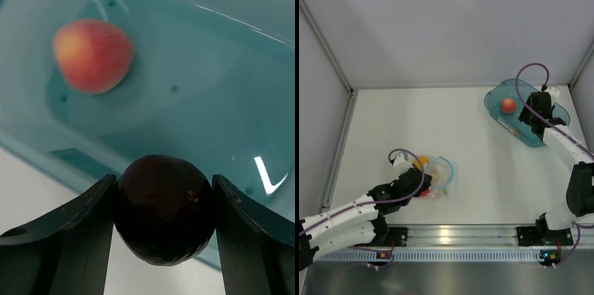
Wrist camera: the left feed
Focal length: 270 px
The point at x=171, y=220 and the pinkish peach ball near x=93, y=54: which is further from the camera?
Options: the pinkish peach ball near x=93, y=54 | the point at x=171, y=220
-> the pinkish peach ball near x=93, y=54
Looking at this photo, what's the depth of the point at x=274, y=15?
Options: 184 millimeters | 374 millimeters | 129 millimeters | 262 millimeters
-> 262 millimeters
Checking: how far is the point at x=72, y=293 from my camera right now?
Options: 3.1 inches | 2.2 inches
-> 3.1 inches
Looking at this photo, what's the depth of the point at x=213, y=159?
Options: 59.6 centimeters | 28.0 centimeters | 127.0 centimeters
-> 28.0 centimeters
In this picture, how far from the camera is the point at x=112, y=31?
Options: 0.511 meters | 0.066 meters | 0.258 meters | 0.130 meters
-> 0.258 meters
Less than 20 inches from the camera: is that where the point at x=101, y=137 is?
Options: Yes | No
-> Yes
